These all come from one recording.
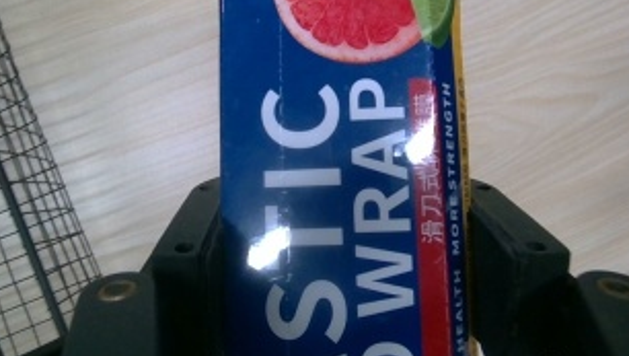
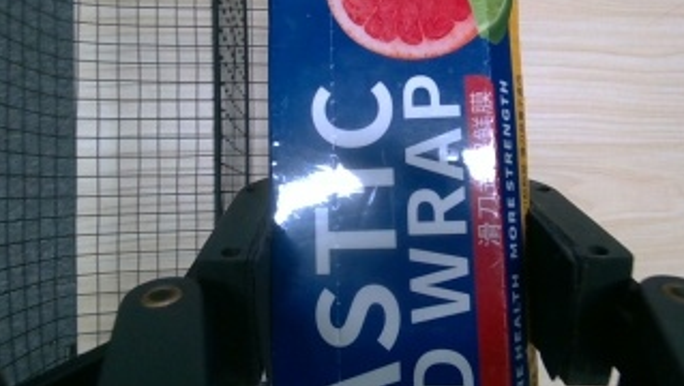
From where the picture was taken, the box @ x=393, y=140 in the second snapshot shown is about 8 cm away.
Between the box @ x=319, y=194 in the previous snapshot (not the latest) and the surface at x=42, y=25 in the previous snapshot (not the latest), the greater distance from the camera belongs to the surface at x=42, y=25 in the previous snapshot (not the latest).
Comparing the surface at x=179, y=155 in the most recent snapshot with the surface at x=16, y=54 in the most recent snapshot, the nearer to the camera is the surface at x=179, y=155 in the most recent snapshot.
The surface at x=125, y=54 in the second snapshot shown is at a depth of 35 cm.
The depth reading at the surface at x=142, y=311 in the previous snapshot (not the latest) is 6 cm.
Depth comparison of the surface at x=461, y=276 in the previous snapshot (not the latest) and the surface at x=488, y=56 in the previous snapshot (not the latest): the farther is the surface at x=488, y=56 in the previous snapshot (not the latest).
